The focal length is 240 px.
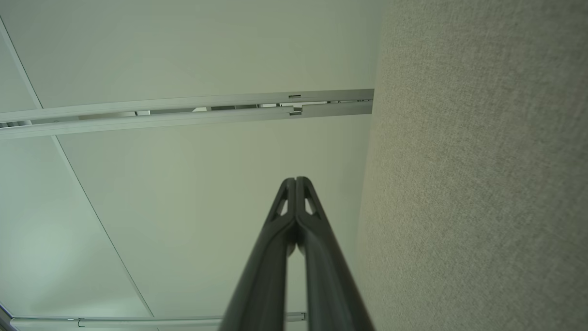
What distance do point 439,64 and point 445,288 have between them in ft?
0.603

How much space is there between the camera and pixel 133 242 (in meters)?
0.808

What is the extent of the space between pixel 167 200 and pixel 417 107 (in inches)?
29.92

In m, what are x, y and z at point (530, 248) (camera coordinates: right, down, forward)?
(0.127, 0.045, 0.125)

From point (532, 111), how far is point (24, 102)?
987 mm

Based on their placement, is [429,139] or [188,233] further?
[188,233]

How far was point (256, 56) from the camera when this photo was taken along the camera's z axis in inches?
23.46

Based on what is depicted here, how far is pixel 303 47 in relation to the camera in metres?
0.594

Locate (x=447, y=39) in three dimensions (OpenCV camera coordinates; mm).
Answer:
(119, -98, 183)

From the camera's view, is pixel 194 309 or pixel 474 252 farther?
pixel 194 309

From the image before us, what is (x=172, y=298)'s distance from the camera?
94.3 cm

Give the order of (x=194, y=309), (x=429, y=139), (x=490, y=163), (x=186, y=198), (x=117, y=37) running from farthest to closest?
(x=194, y=309), (x=186, y=198), (x=117, y=37), (x=429, y=139), (x=490, y=163)

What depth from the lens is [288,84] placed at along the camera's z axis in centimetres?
63.2

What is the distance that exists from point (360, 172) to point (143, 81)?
2.182 ft

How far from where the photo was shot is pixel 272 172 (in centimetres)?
73.4

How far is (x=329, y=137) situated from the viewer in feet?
2.284

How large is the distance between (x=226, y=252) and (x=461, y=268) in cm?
81.5

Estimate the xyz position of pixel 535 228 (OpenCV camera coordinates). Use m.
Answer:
(0.127, 0.033, 0.122)

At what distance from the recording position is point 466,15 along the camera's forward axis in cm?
16.3

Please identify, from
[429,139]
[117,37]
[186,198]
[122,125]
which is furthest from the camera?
[186,198]

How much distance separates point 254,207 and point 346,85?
0.467 metres

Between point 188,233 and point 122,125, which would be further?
point 188,233

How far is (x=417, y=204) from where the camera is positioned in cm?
23.0
